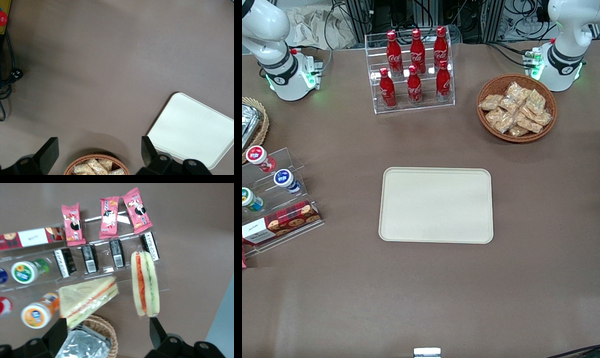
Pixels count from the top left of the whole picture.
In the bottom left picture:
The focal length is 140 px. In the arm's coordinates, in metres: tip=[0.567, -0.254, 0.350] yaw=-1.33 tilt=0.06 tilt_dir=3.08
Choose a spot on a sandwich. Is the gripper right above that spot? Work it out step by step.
Sandwich: at (145, 284)
Going straight down, the gripper lands at: (118, 266)
Gap right in the image ≈ 0.063 m
Gap up in the image ≈ -0.004 m
Image right, in the arm's axes = (cos(yaw), sin(yaw)) = (cos(-1.33), sin(-1.33)) = (0.238, -0.971)
Image up, in the arm's axes = (-sin(yaw), cos(yaw)) = (0.971, 0.238)
Move = gap right × image right + gap up × image up = 0.063 × (0.238, -0.971) + (-0.004) × (0.971, 0.238) = (0.011, -0.062) m
Goal = tip + move = (0.567, -0.254) + (0.011, -0.062) = (0.578, -0.316) m
Length of the move = √(0.011² + (-0.062)²) = 0.063 m
Lined up (within 0.02 m)? 0.063 ≥ 0.02, so no
